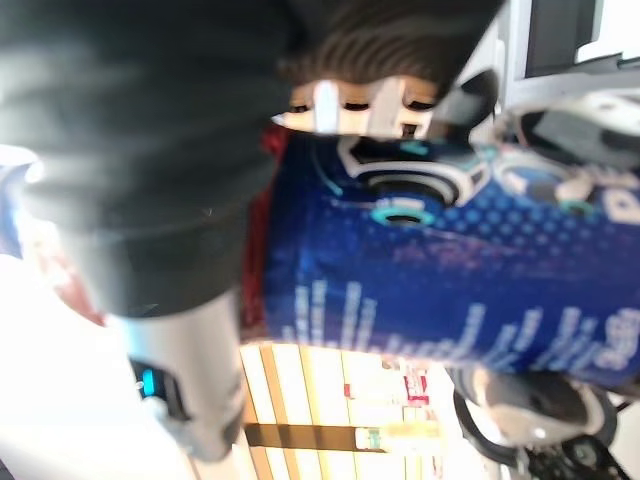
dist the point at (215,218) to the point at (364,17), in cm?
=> 4.7
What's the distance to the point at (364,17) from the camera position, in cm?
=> 5.9
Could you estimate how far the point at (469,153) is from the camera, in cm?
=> 7.5
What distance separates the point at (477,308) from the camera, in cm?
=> 6.9
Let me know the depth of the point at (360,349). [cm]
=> 8.0
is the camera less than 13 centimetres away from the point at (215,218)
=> Yes.
